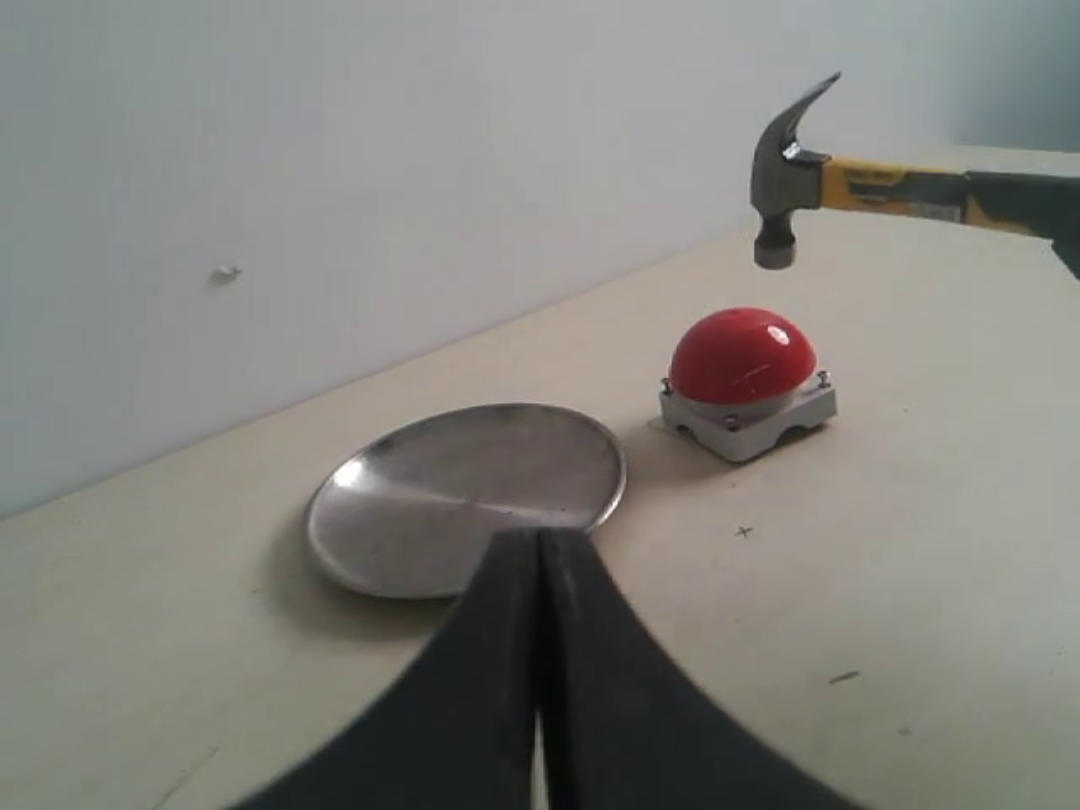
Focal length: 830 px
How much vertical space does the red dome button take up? 7.5 cm
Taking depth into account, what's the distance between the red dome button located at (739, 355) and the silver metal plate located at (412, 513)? 22.4 cm
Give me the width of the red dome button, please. 8.6 cm
